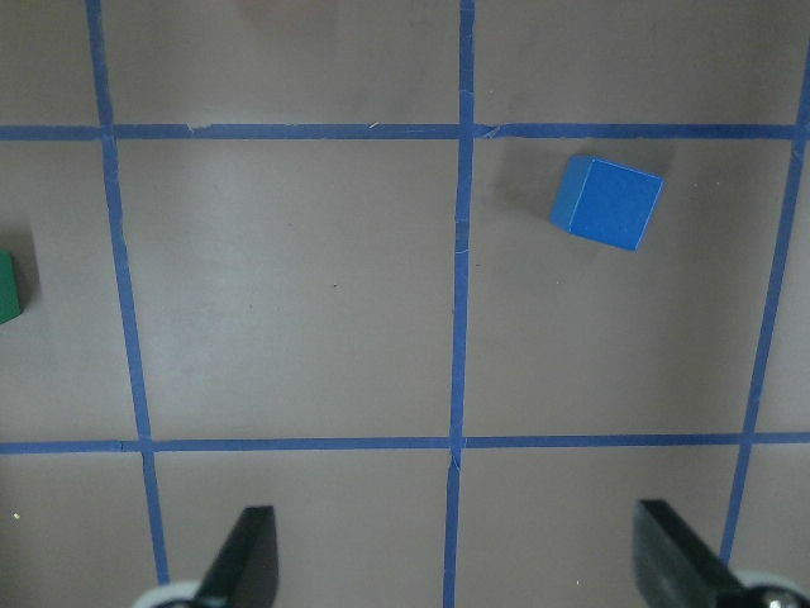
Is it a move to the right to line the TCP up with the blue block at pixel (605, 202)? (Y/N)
Y

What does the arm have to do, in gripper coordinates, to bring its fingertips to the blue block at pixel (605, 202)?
right 11.2 centimeters / up 9.8 centimeters / forward 22.3 centimeters

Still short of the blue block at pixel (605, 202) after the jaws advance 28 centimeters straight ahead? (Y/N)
N

